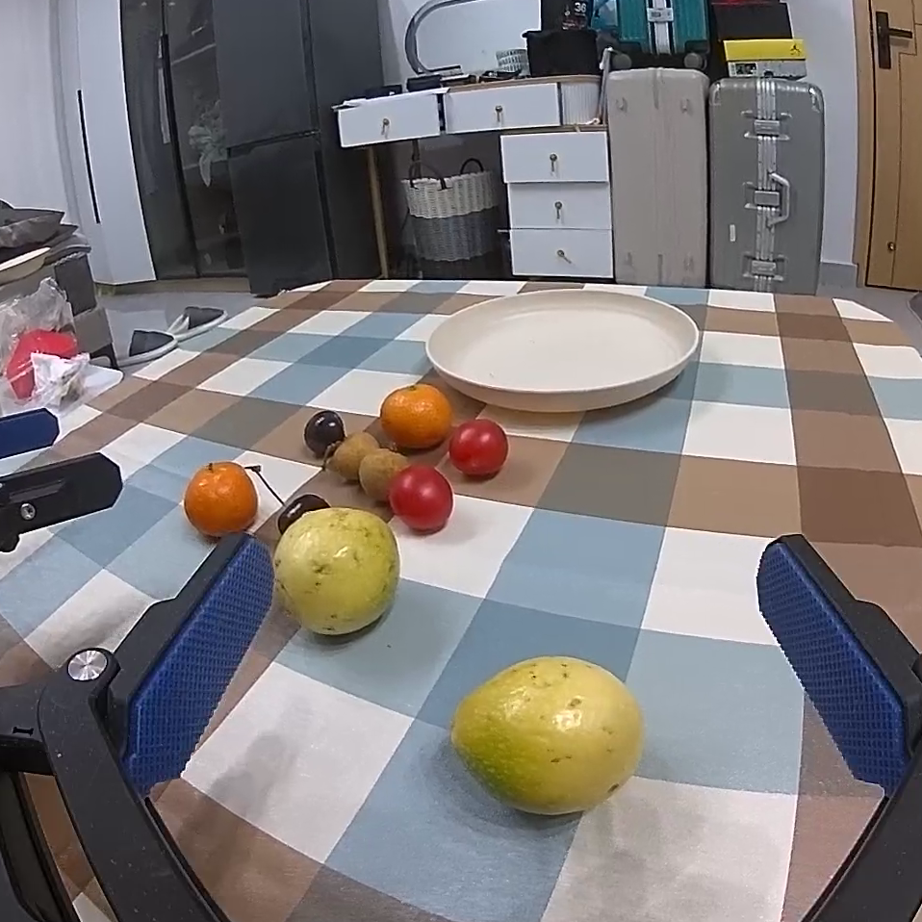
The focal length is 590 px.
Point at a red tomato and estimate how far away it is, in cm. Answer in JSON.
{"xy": [421, 494], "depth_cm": 26.4}
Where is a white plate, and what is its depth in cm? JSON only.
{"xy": [554, 350], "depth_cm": 45.2}
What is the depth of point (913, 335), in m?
1.53
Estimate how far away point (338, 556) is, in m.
0.20
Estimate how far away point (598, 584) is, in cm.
23.4
